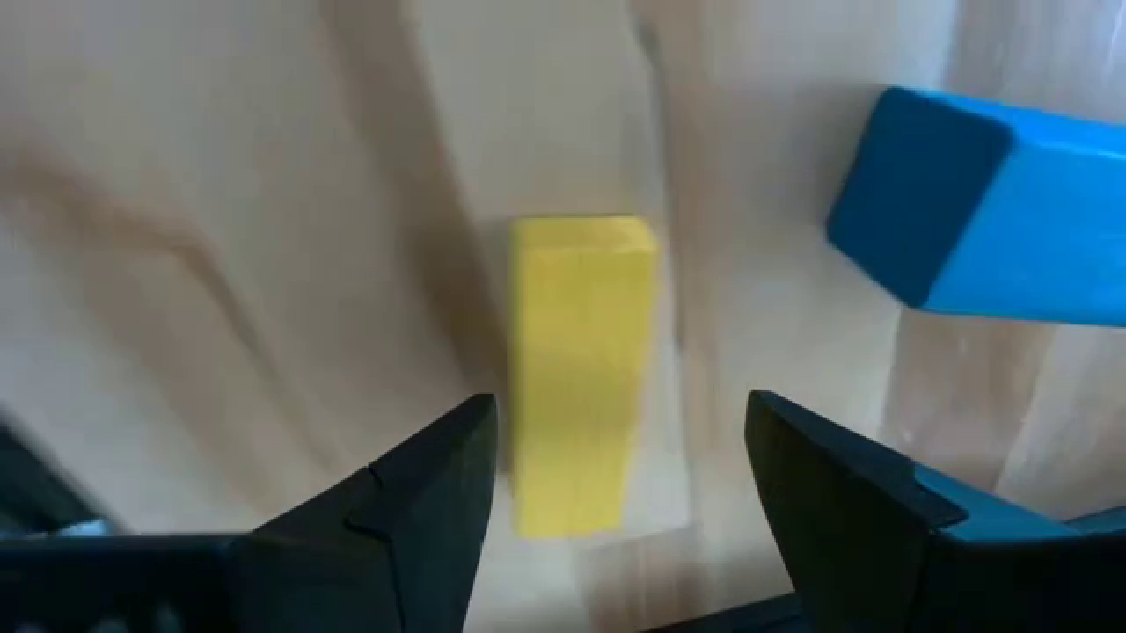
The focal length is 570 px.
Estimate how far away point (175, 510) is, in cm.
12.9
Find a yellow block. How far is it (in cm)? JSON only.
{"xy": [584, 257], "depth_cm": 9.3}
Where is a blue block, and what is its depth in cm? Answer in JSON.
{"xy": [979, 217], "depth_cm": 8.3}
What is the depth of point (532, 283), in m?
0.094
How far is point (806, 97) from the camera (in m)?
0.100
